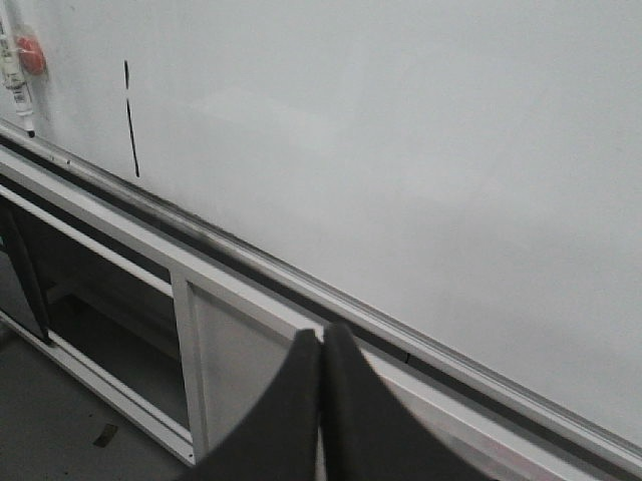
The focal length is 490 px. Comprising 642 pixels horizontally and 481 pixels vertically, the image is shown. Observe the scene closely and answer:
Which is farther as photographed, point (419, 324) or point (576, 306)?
point (419, 324)

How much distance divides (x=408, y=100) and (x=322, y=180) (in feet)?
0.249

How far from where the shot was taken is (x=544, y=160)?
22.3 cm

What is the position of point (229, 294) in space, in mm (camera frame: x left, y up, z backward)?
(78, -52, -398)

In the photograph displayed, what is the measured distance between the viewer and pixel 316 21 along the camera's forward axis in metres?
0.247

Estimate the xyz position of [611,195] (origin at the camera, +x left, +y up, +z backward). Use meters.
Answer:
(-0.124, 0.015, -0.215)

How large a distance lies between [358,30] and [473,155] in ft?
0.269

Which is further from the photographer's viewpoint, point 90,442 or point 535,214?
point 90,442

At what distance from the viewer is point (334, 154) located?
280 mm

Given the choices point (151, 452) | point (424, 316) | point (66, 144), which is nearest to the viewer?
point (424, 316)

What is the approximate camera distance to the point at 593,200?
0.220 m

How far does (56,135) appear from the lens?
1.434 ft

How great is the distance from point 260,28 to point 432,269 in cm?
16.4

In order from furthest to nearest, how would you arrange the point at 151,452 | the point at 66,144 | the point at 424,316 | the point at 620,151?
1. the point at 151,452
2. the point at 66,144
3. the point at 424,316
4. the point at 620,151

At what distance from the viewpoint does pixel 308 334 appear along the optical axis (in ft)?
0.349

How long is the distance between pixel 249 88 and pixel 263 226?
9.7cm

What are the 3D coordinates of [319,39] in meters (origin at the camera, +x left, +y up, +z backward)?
(0.003, 0.097, -0.250)

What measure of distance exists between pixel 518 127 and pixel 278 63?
0.130m

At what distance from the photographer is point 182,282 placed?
0.434m

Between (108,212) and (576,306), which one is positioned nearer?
(576,306)

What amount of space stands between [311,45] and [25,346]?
137.2 cm

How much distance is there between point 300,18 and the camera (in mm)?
250

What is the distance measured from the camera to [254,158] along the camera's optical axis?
31.4 centimetres
